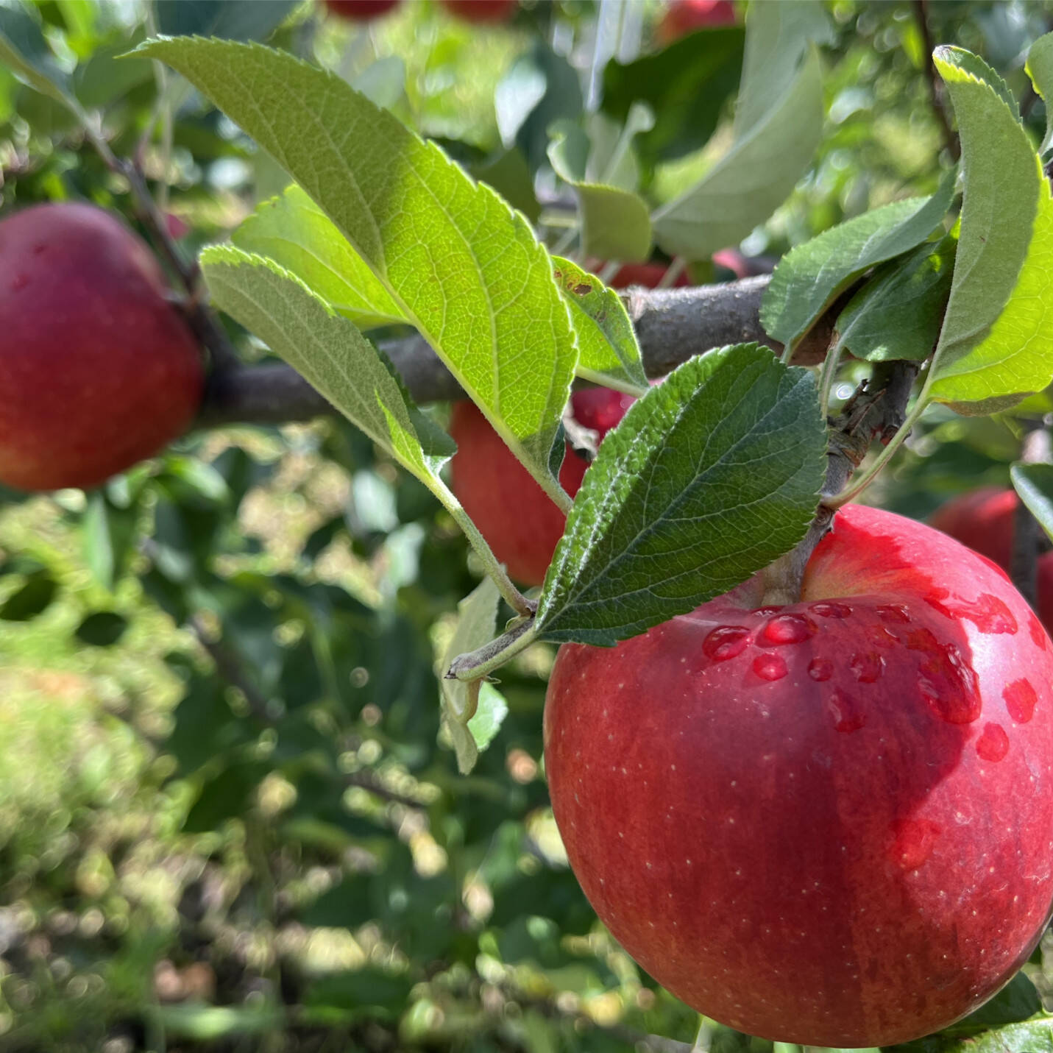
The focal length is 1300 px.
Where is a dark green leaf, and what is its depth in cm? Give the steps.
Location: (688, 497)
Edge pixels: (554, 639), (806, 371)
Apparent size = sqrt((806 - 554)^2 + (639 - 371)^2) = 368 px
True size: about 5.4 cm
Distance = focal length * true size / apparent size = 1300 * 5.4 / 368 = 19.1 cm
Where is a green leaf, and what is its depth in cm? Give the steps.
Location: (410, 232)
Edge pixels: (198, 39), (567, 396)
Apparent size = sqrt((567 - 198)^2 + (396 - 39)^2) = 513 px
True size: about 7.5 cm
Distance = focal length * true size / apparent size = 1300 * 7.5 / 513 = 19.0 cm
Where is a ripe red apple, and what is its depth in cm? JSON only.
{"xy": [826, 791], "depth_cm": 18.8}
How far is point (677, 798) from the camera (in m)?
0.19
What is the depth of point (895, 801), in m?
0.19
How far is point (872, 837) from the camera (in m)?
0.19
